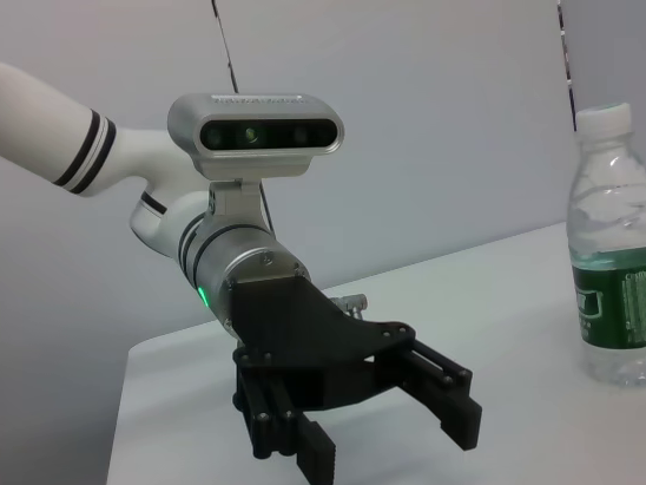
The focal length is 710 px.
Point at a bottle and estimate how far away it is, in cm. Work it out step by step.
Pixel: (619, 238)
Edge pixels: (600, 108), (639, 384)
Size in pixels = √((639 - 600)² + (384 - 108)²) = 279 px
Actual size ≈ 17.8 cm
Depth = focal length · actual size / size in pixels = 710 · 17.8 / 279 = 45.3 cm
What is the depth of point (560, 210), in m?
0.946
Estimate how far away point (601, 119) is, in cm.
43.3
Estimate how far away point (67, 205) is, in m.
0.814
